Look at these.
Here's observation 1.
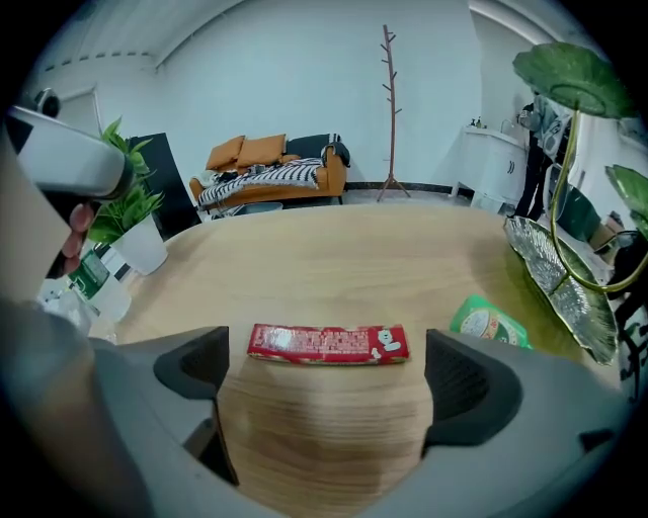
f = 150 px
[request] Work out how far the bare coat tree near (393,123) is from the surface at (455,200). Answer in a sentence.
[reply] A straight line from the bare coat tree near (393,123) to the surface at (455,200) would be 1.067m long.
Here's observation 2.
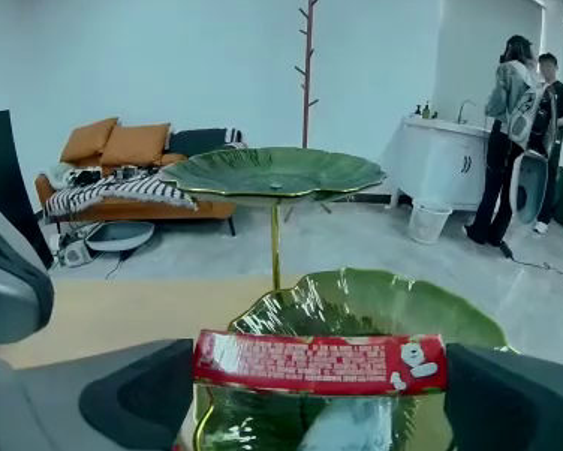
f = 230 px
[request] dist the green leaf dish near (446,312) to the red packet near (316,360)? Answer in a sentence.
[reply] The distance of the green leaf dish near (446,312) from the red packet near (316,360) is about 0.131m.
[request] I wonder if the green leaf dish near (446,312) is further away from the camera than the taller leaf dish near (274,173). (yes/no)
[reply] no
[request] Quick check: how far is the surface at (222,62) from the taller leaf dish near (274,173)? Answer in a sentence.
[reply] The straight-line distance between the surface at (222,62) and the taller leaf dish near (274,173) is 1.922m.
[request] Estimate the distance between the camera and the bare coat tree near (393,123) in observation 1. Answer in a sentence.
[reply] The distance from the camera to the bare coat tree near (393,123) in observation 1 is 1.064m.
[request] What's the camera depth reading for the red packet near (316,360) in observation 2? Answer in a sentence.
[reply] The red packet near (316,360) in observation 2 lies at roughly 0.079m from the camera.
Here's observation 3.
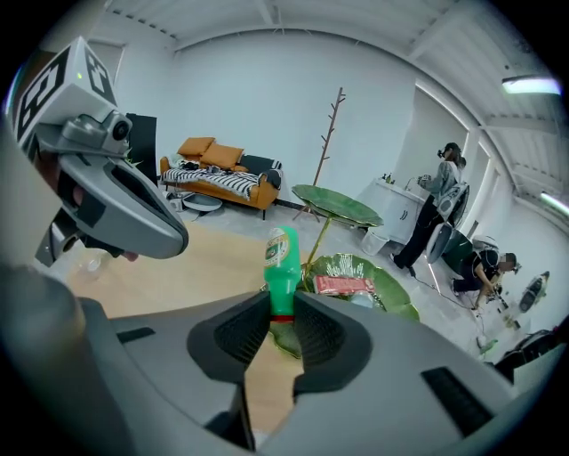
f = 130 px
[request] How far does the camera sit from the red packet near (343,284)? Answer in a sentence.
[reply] The distance between the lens and the red packet near (343,284) is 0.176m.
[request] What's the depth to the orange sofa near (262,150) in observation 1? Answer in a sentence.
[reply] Measured from the camera, the orange sofa near (262,150) in observation 1 is 1.428m away.
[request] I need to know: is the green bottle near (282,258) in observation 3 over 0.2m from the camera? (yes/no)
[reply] no
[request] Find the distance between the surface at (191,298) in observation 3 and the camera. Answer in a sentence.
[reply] The distance between the camera and the surface at (191,298) in observation 3 comes out to 0.260m.
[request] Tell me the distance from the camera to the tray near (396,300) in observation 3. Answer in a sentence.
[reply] From where the picture was taken, the tray near (396,300) in observation 3 is about 0.172m away.
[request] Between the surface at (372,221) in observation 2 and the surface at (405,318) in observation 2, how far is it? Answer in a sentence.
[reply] Between the surface at (405,318) in observation 2 and the surface at (372,221) in observation 2, the distance is 1.670m.
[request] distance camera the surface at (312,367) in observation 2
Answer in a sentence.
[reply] The z-distance from the camera to the surface at (312,367) in observation 2 is 0.077m.
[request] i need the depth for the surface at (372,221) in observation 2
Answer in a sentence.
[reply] By my estimate, the surface at (372,221) in observation 2 is 1.692m from the camera.
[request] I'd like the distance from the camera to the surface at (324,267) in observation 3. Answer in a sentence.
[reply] The distance between the lens and the surface at (324,267) in observation 3 is 0.202m.
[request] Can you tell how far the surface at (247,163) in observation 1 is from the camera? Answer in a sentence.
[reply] By my estimate, the surface at (247,163) in observation 1 is 1.451m from the camera.
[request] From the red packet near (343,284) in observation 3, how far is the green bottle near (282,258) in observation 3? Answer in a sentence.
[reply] Going straight from the red packet near (343,284) in observation 3 to the green bottle near (282,258) in observation 3 covers 0.122m.
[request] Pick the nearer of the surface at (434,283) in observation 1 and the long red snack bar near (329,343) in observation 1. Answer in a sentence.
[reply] Depth-wise, of the surface at (434,283) in observation 1 and the long red snack bar near (329,343) in observation 1, the nearer is the long red snack bar near (329,343) in observation 1.
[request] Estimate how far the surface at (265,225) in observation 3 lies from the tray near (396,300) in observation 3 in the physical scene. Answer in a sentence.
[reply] A string stretched from the tray near (396,300) in observation 3 to the surface at (265,225) in observation 3 would measure 1.414m.
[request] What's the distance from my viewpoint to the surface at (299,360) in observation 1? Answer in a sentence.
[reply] Relative to the camera, the surface at (299,360) in observation 1 sits at a depth of 0.095m.
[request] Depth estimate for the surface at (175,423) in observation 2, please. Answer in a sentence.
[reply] The range from the camera to the surface at (175,423) in observation 2 is 0.064m.
